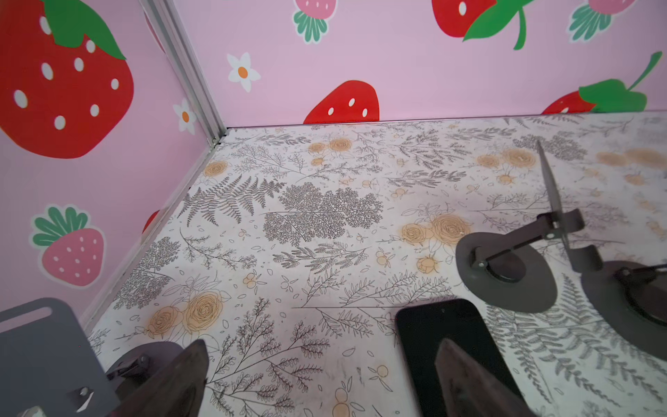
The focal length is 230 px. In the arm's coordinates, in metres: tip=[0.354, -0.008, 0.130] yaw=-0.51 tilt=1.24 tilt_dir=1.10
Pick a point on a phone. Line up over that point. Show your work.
Phone: pixel (427, 323)
Where the gripper would land: (339, 404)
Gap right in the image ~ 0.079 m
Gap up in the image ~ 0.049 m
Image right, in the arm's axes = (cos(yaw), sin(yaw)) = (cos(-0.51), sin(-0.51)) = (0.873, -0.488)
Image up, in the arm's axes = (-sin(yaw), cos(yaw)) = (0.488, 0.873)
Move = gap right * image right + gap up * image up = 0.079 * (0.873, -0.488) + 0.049 * (0.488, 0.873) = (0.093, 0.004) m
Target = tip + move = (0.354, -0.008) + (0.093, 0.004) = (0.447, -0.004) m
Length of the move = sqrt(0.093**2 + 0.004**2) = 0.093 m
Lined up already (within 0.02 m)? 0.093 >= 0.02, so no
